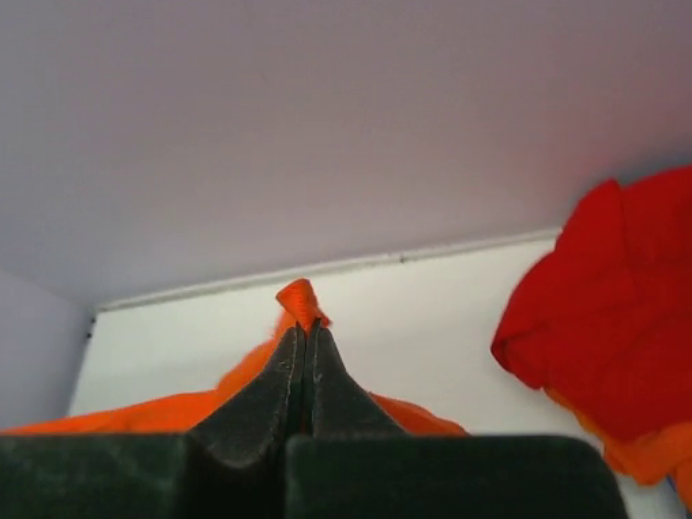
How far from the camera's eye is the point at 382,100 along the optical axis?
473mm

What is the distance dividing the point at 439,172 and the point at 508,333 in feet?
0.581

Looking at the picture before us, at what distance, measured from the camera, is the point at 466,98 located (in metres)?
0.464

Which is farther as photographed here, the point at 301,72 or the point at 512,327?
the point at 512,327

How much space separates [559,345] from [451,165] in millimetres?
203

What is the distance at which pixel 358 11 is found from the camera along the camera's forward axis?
1.297ft

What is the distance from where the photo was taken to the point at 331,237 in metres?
0.700

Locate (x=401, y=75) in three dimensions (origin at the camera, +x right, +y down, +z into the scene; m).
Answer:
(0.046, -0.152, 0.446)

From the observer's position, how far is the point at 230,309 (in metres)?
0.815

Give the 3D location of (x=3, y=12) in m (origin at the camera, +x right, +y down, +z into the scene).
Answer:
(-0.274, -0.197, 0.417)

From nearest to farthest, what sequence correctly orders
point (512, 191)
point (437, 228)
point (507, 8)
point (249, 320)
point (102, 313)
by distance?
point (507, 8) → point (512, 191) → point (437, 228) → point (249, 320) → point (102, 313)

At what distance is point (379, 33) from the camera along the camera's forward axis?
1.350 feet

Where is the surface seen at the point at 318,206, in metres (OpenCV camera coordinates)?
(-0.033, -0.063, 0.634)

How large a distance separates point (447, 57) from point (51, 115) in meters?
0.388

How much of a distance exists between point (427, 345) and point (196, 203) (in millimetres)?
327

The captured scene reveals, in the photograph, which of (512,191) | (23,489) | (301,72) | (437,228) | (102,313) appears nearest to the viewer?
(23,489)

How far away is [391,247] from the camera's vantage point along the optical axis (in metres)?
0.710

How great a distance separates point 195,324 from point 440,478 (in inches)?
33.29

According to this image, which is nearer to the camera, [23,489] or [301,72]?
[23,489]

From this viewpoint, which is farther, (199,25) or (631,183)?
(631,183)

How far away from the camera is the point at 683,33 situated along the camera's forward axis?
1.278 ft

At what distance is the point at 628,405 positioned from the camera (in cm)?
41.3

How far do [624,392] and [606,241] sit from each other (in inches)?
5.52
